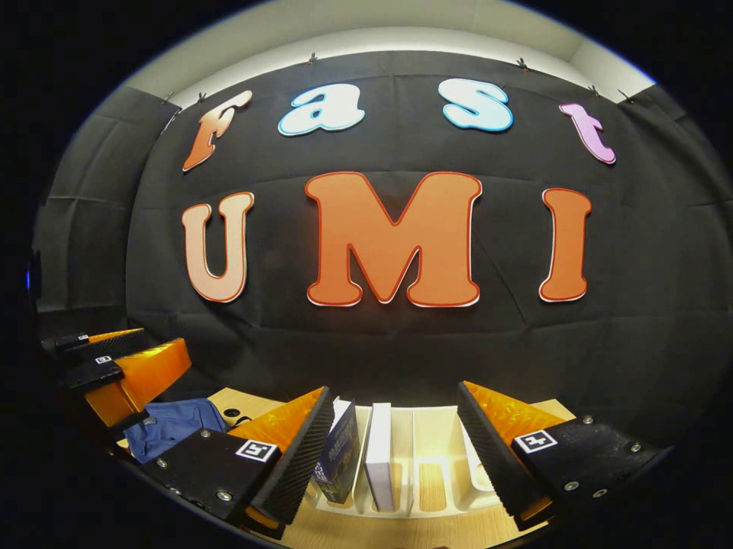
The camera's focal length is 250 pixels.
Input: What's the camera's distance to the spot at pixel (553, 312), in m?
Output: about 0.464 m
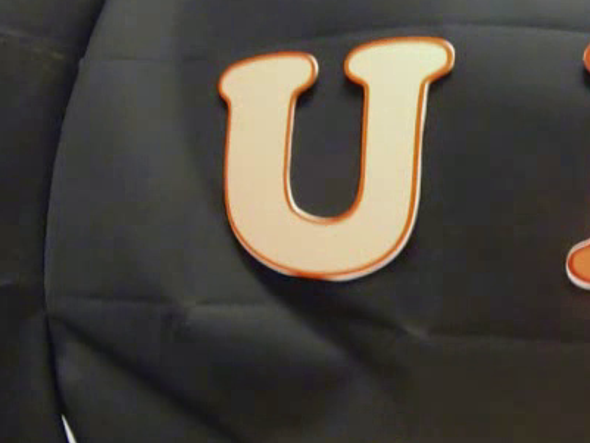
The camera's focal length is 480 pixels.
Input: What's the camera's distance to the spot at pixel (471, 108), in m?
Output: about 0.471 m
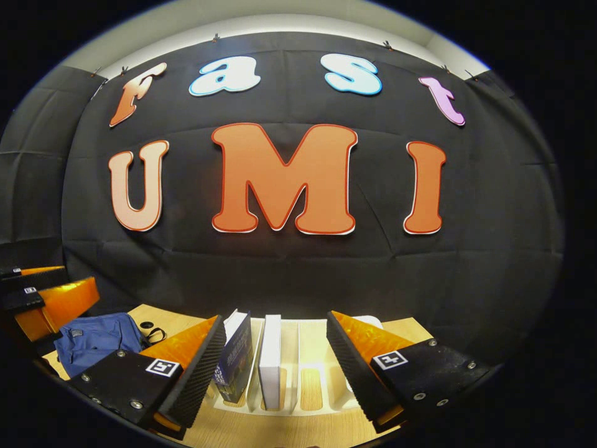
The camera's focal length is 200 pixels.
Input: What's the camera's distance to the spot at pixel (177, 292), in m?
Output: about 0.555 m
